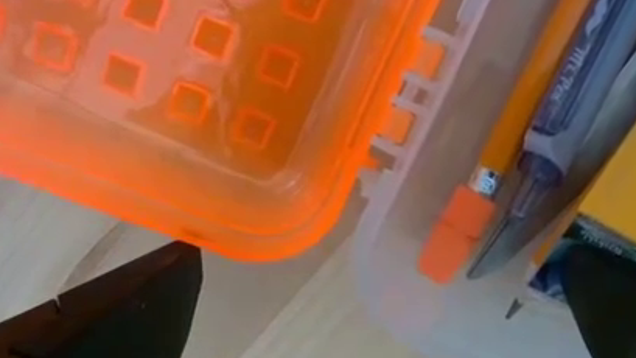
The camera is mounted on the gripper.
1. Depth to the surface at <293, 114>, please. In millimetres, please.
Roughly 125 millimetres.
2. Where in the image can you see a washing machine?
No washing machine visible.
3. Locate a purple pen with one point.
<599, 69>
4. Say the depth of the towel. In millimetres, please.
Towel not found.
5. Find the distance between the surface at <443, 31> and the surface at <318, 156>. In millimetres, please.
Roughly 43 millimetres.
